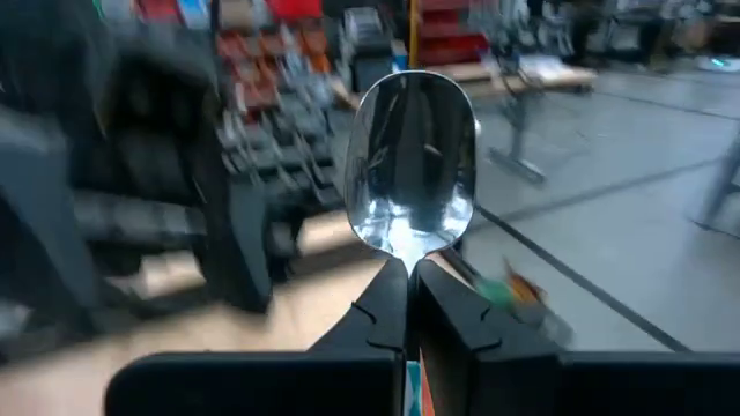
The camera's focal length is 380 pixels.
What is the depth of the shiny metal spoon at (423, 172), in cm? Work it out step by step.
Actual size ~ 3.7 cm
Edge pixels: (346, 171), (474, 174)
Size in pixels = sqrt((474 - 346)**2 + (174 - 171)**2) = 128 px
Depth = focal length * actual size / size in pixels = 380 * 3.7 / 128 = 11.0 cm
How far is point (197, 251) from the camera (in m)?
0.18
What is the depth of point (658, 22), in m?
5.21
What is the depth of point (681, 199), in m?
2.56
